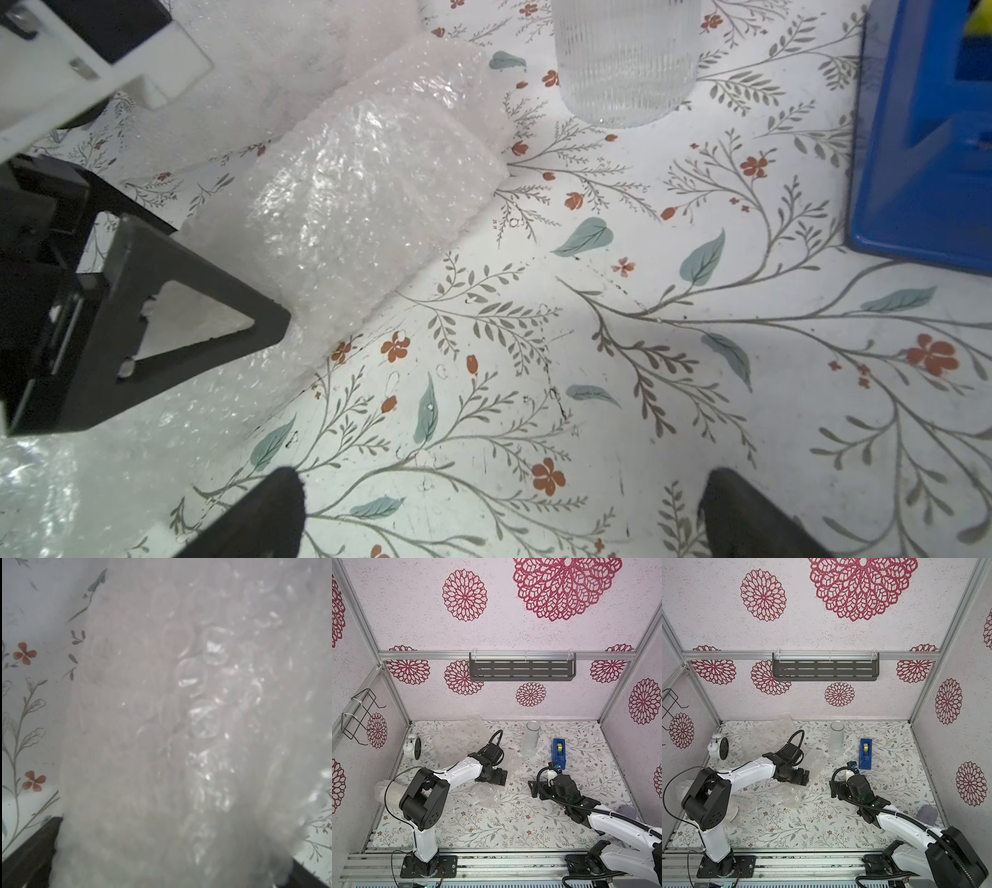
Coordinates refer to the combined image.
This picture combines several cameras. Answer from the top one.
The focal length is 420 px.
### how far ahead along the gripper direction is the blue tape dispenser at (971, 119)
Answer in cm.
8.0

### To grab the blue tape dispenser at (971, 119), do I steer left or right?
right

